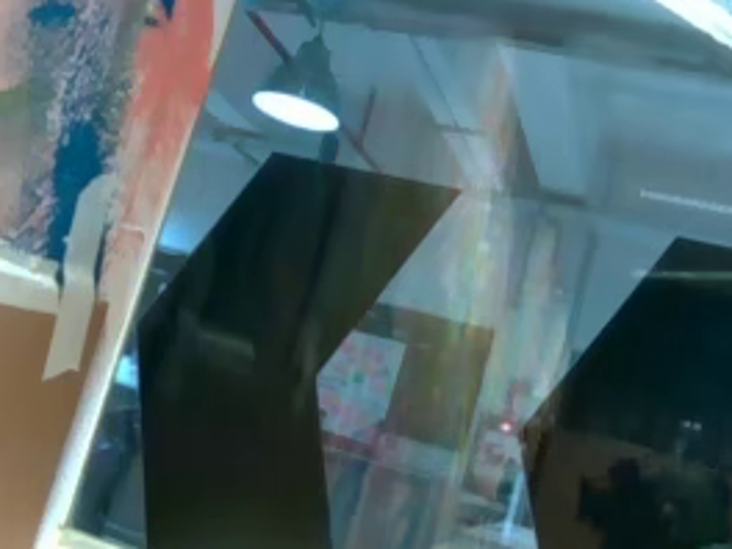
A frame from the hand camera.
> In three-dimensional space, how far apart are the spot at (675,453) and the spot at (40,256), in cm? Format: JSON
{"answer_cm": 57.3}
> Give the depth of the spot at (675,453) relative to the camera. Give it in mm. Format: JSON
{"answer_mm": 767}
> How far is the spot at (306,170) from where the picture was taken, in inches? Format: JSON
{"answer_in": 35.1}
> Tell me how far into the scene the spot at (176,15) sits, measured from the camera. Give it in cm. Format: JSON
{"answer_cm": 88.6}
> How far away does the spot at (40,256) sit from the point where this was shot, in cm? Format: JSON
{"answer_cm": 78.6}
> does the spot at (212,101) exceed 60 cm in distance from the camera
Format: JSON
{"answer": true}
